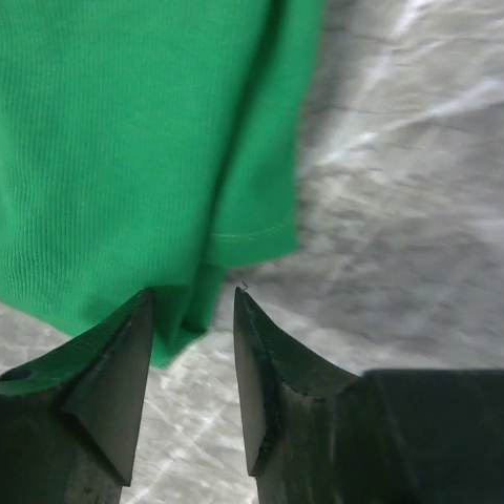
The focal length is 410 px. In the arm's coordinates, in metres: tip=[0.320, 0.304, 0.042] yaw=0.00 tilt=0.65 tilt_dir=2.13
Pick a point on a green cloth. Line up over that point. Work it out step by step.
Green cloth: pixel (78, 152)
Where the gripper would land: (209, 283)
Gap right in the image ≈ -0.039 m
Gap up in the image ≈ 0.052 m
Image right, in the arm's axes = (cos(yaw), sin(yaw)) = (cos(0.00), sin(0.00)) = (1.000, 0.000)
Image up, in the arm's axes = (-sin(yaw), cos(yaw)) = (0.000, 1.000)
Move = gap right * image right + gap up * image up = -0.039 * (1.000, 0.000) + 0.052 * (0.000, 1.000) = (-0.039, 0.052) m
Goal = tip + move = (0.320, 0.304) + (-0.039, 0.052) = (0.281, 0.356) m
Length of the move = sqrt((-0.039)^2 + 0.052^2) = 0.065 m
Lined up already (within 0.02 m)? 0.065 >= 0.02, so no
